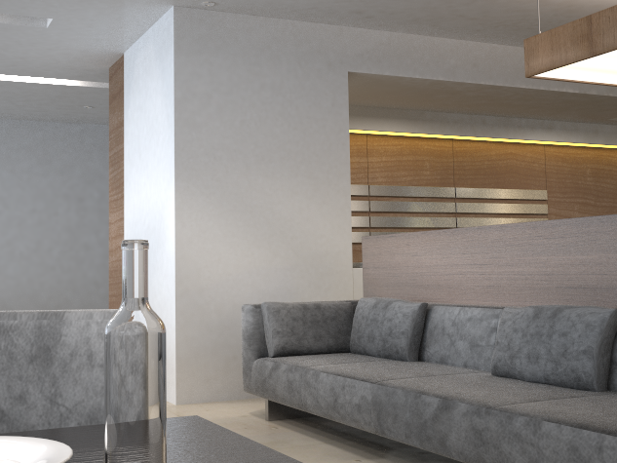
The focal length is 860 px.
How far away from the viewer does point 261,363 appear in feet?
15.3

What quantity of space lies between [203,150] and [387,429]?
2569mm

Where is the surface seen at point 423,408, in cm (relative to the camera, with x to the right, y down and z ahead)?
(43, 66, 324)

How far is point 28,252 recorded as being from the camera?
367 inches

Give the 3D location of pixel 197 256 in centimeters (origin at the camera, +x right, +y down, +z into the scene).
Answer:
(-70, 16, 541)

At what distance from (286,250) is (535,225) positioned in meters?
2.14

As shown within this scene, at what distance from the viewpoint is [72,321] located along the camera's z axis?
107 cm

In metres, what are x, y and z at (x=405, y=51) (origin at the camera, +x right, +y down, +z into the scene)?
(0.70, -1.30, 6.17)

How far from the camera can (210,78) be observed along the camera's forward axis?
18.1 ft

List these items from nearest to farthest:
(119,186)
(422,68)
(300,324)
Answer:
(300,324) → (422,68) → (119,186)

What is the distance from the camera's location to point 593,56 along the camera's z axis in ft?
14.7

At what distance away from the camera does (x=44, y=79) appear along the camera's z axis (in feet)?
24.8

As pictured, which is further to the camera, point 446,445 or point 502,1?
point 502,1

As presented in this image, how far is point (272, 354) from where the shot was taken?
4669mm

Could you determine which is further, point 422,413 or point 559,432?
point 422,413

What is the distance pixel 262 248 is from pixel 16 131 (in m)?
4.85

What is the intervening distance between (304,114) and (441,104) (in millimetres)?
1877

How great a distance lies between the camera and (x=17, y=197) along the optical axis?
9291 millimetres

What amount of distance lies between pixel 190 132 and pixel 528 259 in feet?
7.93

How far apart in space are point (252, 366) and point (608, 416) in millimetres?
2463

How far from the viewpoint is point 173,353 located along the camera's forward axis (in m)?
5.37

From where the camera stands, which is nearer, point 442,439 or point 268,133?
point 442,439

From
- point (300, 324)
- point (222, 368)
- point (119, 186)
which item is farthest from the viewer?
point (119, 186)
